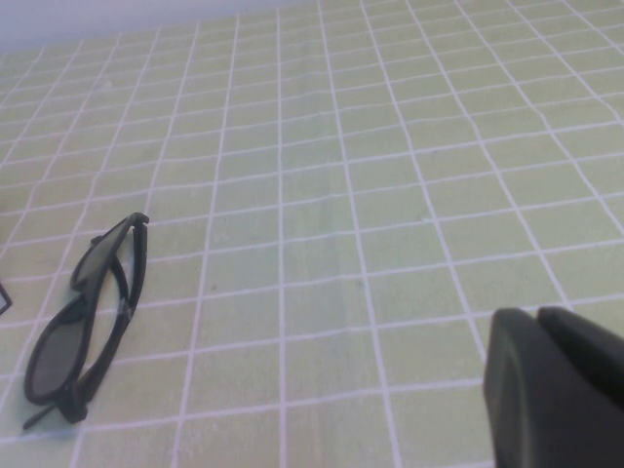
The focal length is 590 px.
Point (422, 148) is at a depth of 17 inches.
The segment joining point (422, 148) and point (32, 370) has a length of 12 inches.
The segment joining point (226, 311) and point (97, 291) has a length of 3 inches.
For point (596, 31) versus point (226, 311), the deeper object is point (596, 31).
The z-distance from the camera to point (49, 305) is 14 inches.
